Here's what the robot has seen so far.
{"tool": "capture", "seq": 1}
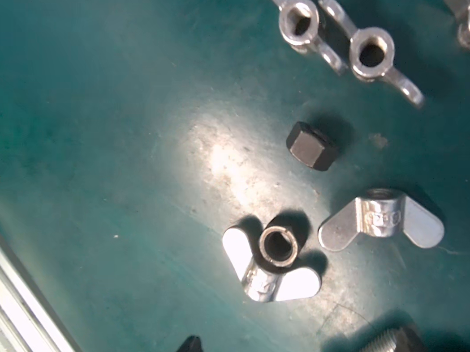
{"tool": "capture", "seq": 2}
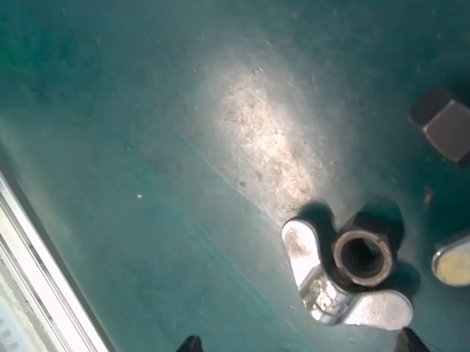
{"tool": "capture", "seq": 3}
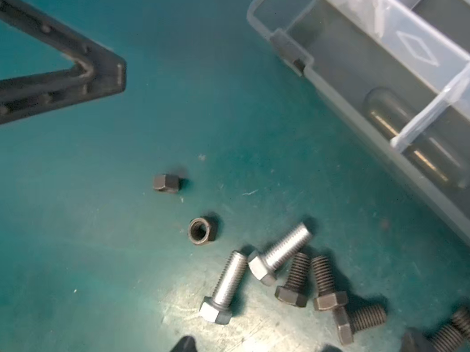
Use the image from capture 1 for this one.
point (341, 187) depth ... 14 cm
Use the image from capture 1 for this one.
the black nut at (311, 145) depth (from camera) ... 12 cm
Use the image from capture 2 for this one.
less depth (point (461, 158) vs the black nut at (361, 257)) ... point (461, 158)
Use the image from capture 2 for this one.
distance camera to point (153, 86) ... 14 cm
